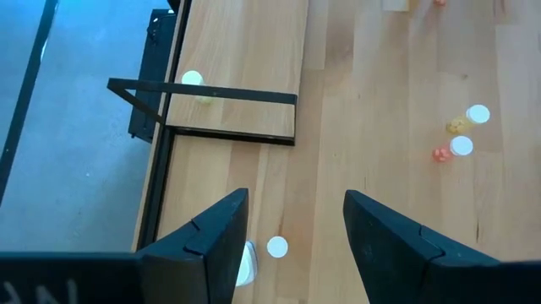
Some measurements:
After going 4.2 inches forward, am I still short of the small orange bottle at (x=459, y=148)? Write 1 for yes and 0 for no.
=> 1
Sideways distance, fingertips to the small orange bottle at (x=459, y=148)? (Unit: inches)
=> right: 10 inches
